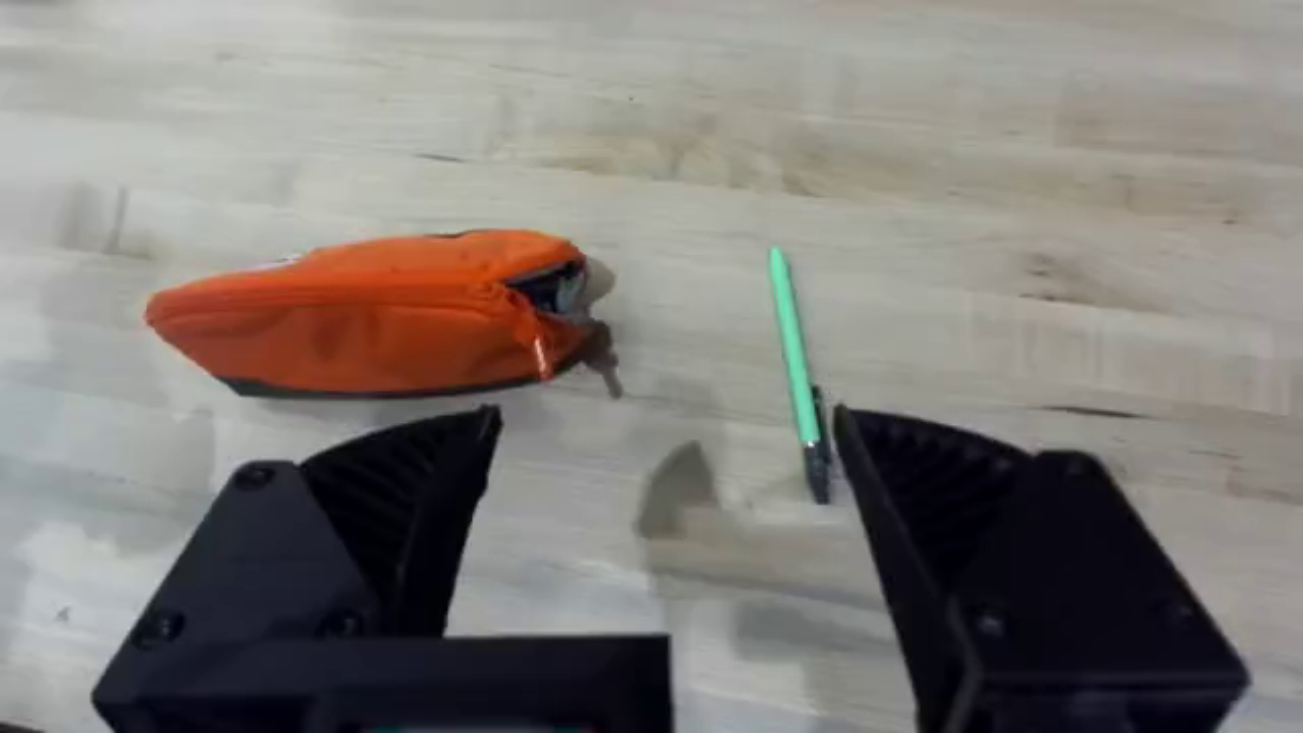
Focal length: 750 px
Operator: What length does the bag have, in inches? Digits only.
Robot: 8.6
Operator: How much is the distance from the green pen near [807, 410] to the bag near [436, 314], in inches? Digits only.
Robot: 7.9
Operator: What depth does the camera see the bag at, in inches? Digits only.
Robot: 14.3
